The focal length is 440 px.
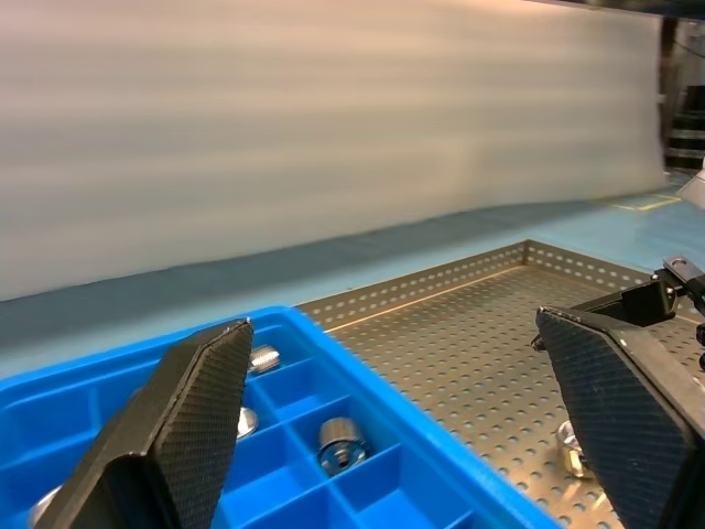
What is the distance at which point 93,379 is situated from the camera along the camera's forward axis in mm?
308

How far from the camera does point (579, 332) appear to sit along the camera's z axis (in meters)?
0.09

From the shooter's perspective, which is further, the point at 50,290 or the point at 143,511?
the point at 50,290

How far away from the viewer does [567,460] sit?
294mm

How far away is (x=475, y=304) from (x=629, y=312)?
0.20 meters

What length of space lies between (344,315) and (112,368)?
231 mm

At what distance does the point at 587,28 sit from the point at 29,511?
109.9 centimetres

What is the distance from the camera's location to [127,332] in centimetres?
47.1

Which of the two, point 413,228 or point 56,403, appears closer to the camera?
point 56,403

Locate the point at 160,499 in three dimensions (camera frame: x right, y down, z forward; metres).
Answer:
(-0.028, 0.034, 0.062)

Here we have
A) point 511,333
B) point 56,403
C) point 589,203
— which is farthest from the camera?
point 589,203

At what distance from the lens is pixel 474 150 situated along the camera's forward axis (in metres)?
0.84

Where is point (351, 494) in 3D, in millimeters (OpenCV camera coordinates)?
(-1, 129, 246)

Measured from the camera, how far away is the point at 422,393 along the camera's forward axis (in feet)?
1.18

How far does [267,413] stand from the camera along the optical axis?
0.971ft

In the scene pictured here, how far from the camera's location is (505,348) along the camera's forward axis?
16.76 inches

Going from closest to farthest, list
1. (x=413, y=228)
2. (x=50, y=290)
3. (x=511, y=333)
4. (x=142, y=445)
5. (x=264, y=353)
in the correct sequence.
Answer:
(x=142, y=445), (x=264, y=353), (x=511, y=333), (x=50, y=290), (x=413, y=228)

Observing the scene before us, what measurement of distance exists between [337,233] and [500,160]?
382 mm

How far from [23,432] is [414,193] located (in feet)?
2.17

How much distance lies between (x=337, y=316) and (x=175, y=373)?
0.40 meters

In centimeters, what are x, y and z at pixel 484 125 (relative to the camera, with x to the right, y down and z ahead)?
(24.9, -27.4, 82.8)

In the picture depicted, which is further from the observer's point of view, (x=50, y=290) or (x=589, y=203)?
(x=589, y=203)

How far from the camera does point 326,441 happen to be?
271 millimetres
